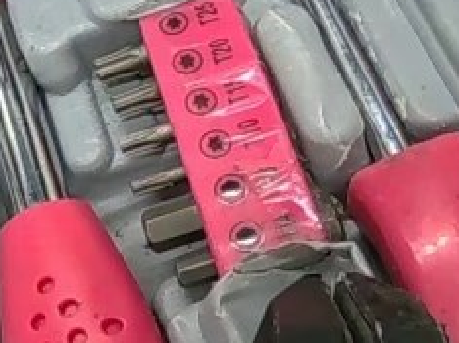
Query: What is the depth value of the pink bit strip at (220,124)?
Result: It's 10.5 cm away.
Query: I'm about to grab the pink bit strip at (220,124). How wide is it?
Result: Close to 1.4 cm.
